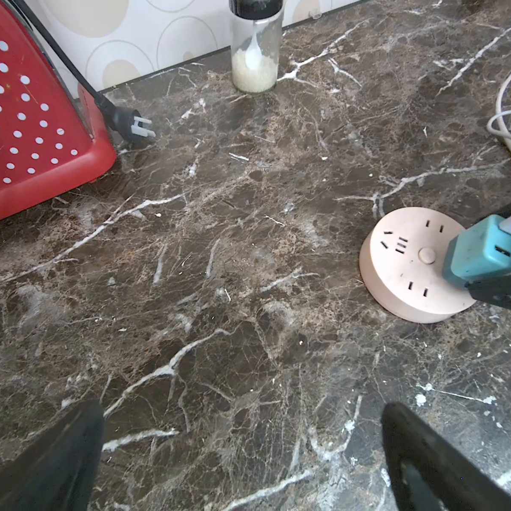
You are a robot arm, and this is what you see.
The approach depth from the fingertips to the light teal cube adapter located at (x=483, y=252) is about 4.8 inches.
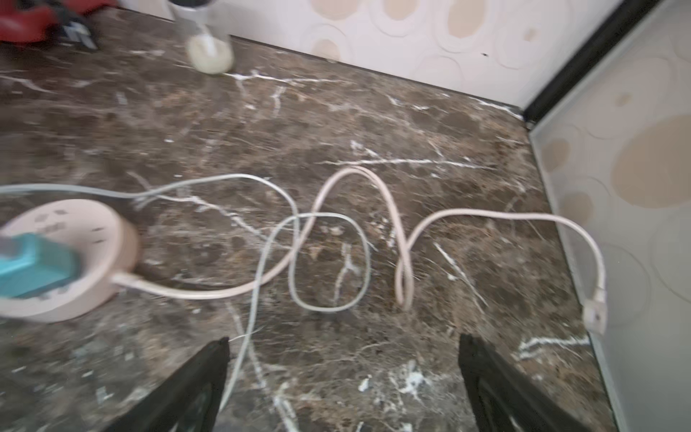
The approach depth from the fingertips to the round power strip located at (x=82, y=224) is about 5.2 inches.
